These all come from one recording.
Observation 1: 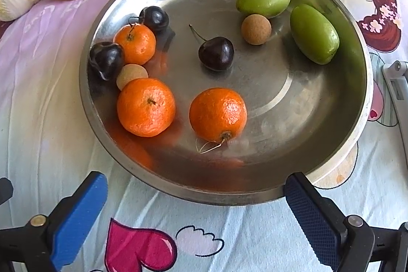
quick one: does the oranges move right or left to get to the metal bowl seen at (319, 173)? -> Right.
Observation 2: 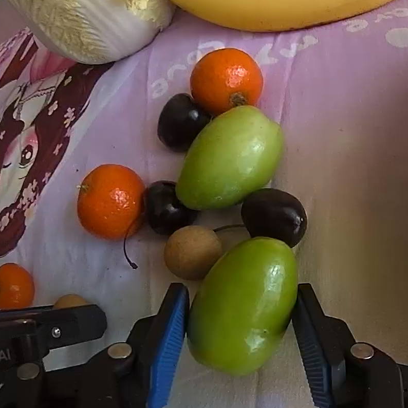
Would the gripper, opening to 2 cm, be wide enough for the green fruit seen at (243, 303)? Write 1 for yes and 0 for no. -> 0
